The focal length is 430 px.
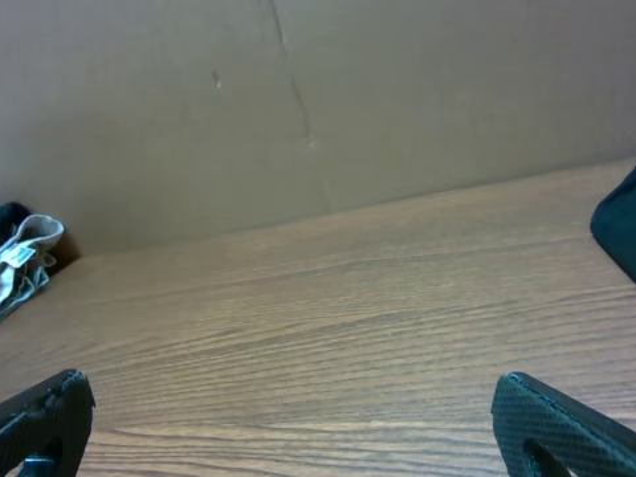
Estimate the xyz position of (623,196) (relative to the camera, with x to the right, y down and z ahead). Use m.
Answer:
(0.316, -0.043, 0.462)

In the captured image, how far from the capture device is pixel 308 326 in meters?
0.420

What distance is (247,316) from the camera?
46.2 cm

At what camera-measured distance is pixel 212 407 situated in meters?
0.354

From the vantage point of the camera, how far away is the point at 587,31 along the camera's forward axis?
49.3 centimetres

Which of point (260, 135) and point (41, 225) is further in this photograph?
point (41, 225)

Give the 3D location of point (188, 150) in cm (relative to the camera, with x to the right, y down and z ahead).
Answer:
(-19.0, -12.9, 62.0)

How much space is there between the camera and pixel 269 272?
53.5 cm

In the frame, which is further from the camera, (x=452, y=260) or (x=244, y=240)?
(x=244, y=240)

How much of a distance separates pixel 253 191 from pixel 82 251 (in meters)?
0.358

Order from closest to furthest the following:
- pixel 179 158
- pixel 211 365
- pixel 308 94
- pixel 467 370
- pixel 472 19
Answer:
pixel 467 370 < pixel 211 365 < pixel 472 19 < pixel 308 94 < pixel 179 158

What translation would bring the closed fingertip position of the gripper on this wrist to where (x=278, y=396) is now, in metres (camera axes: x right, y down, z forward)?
(-0.026, 0.094, 0.253)

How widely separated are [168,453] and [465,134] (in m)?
0.493

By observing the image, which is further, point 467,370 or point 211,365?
point 211,365

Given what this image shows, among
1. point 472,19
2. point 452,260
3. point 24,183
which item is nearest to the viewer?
point 452,260

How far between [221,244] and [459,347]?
40.5cm

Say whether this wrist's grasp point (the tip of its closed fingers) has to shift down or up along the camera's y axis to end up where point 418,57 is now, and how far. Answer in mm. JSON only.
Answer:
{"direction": "up", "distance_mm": 253}

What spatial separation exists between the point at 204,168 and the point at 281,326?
12.24 inches

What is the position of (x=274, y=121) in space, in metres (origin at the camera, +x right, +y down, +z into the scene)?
(-0.060, -0.160, 0.585)

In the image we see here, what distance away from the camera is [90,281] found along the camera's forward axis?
0.656 metres

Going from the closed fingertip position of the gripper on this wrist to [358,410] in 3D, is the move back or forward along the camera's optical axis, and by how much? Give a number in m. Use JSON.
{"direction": "forward", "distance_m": 0.222}

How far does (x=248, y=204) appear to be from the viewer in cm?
65.8

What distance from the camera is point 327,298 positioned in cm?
45.3

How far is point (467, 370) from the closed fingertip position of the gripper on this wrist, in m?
0.266

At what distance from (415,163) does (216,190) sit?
11.58 inches

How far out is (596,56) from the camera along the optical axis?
506mm

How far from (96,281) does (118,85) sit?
0.298m
